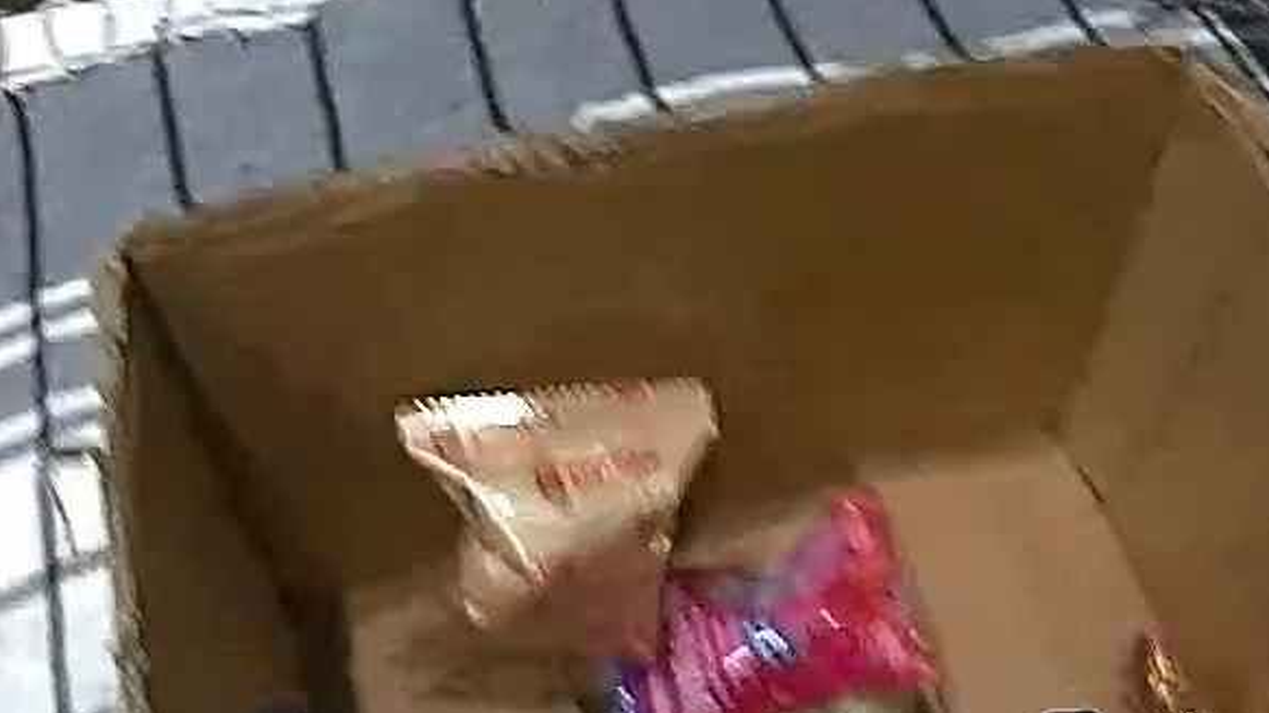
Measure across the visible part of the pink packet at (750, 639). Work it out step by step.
Physical size ~ 7.6 cm
Edges: (611, 686), (903, 589)
Apparent size = sqrt((903 - 611)**2 + (686 - 589)**2) = 308 px
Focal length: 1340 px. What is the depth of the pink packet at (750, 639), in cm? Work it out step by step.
Depth = focal length * physical size / apparent size = 1340 * 7.6 / 308 = 33.1 cm
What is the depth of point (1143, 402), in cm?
33.2
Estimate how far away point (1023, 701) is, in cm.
33.6
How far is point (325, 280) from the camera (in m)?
0.25
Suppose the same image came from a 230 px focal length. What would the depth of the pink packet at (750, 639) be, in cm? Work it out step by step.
Depth = focal length * physical size / apparent size = 230 * 7.6 / 308 = 5.7 cm
